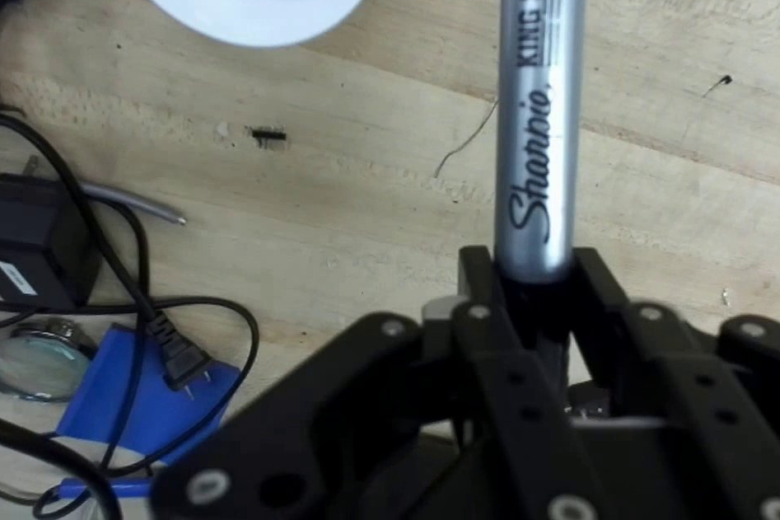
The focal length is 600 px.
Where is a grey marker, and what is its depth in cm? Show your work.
Location: (522, 168)
Edge pixels: (500, 103), (579, 106)
Span in the image = sqrt((579 - 500)^2 + (106 - 103)^2) = 79 px
Actual span: about 1.9 cm
Distance from the camera = focal length * actual span / span in the image = 600 * 1.9 / 79 = 14.4 cm
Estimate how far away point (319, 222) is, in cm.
31.0
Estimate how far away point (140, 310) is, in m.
0.327
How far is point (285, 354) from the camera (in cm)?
36.9
